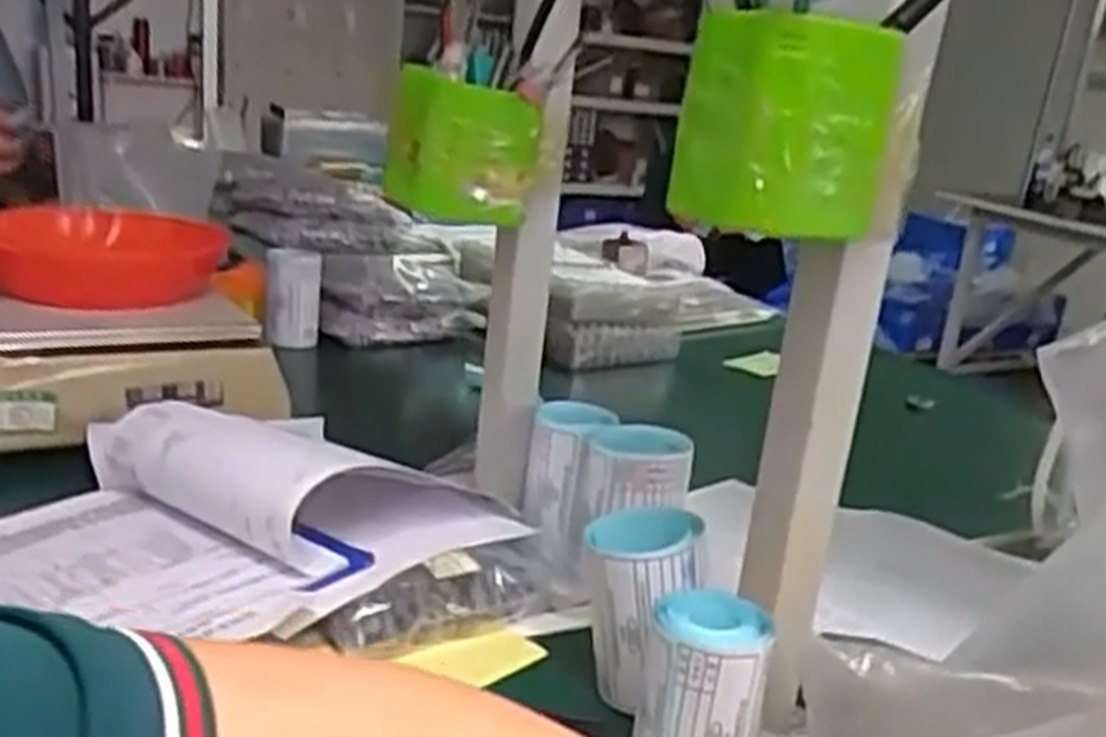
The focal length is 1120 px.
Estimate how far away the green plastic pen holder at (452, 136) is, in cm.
72.6
